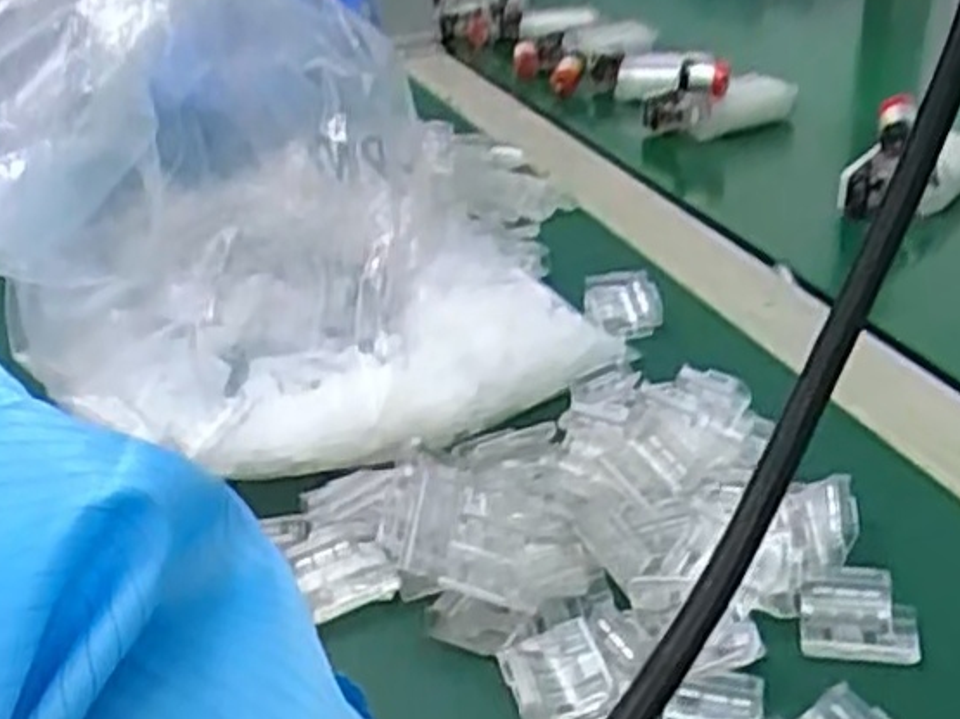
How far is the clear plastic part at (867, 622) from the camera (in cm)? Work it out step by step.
Edge pixels: (798, 616), (916, 616)
True size ≈ 3.1 cm
Size in pixels = 916 − 798 = 118 px
Focal length ≈ 1160 px
Distance = focal length × true size / size in pixels = 1160 × 3.1 / 118 = 30.5 cm
